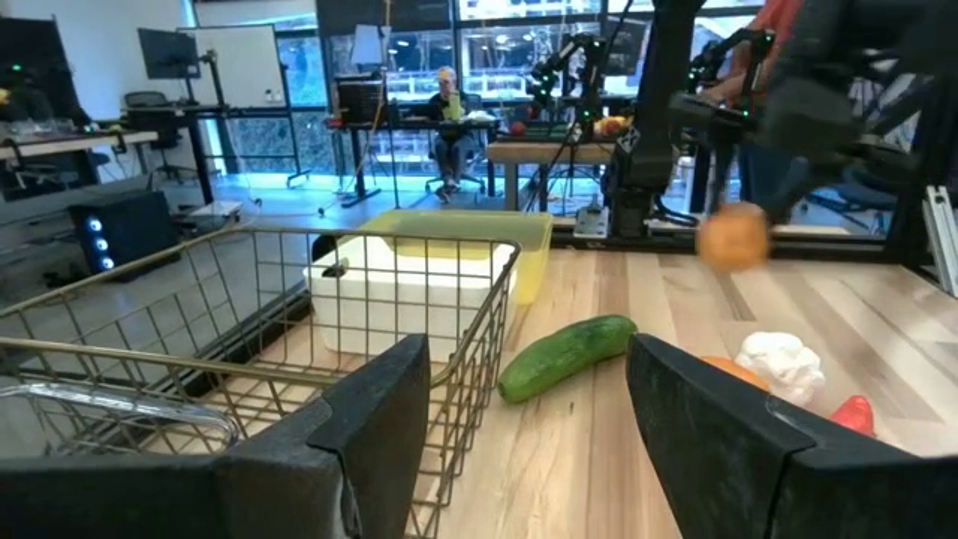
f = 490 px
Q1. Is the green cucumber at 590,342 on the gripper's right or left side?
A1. right

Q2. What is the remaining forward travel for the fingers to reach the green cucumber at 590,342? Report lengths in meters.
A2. 0.281

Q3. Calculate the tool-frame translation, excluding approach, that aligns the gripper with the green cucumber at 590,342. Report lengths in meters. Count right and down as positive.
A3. [0.082, 0.145]

